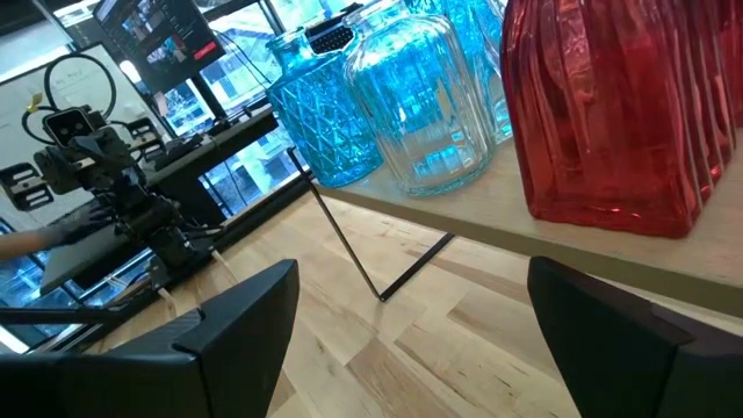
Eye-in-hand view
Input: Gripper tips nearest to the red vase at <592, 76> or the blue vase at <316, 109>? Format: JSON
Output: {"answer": "red vase"}
